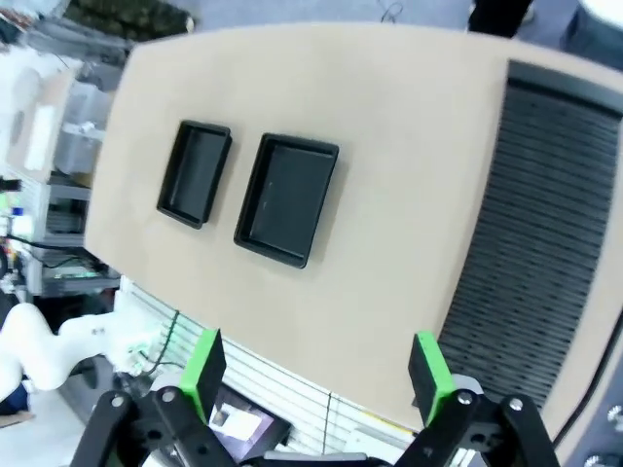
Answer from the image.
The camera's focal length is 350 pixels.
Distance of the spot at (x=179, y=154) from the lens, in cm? 65
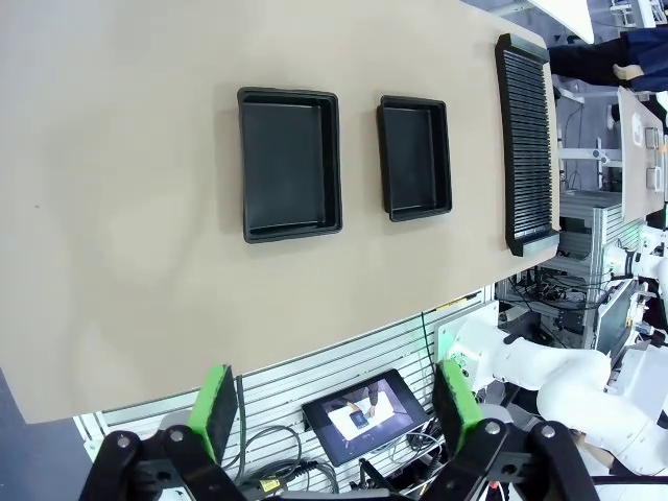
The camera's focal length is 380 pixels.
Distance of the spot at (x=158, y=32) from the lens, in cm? 37
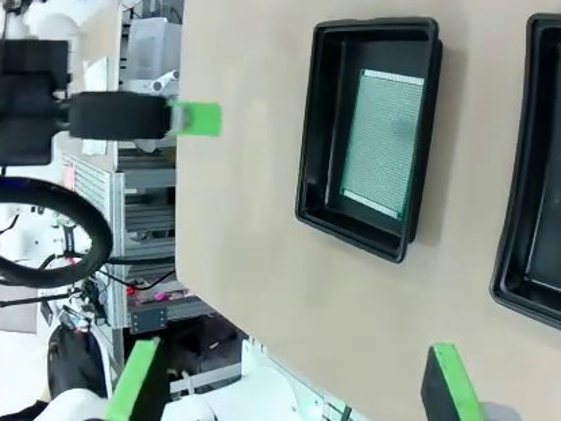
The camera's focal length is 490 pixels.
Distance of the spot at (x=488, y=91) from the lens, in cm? 32
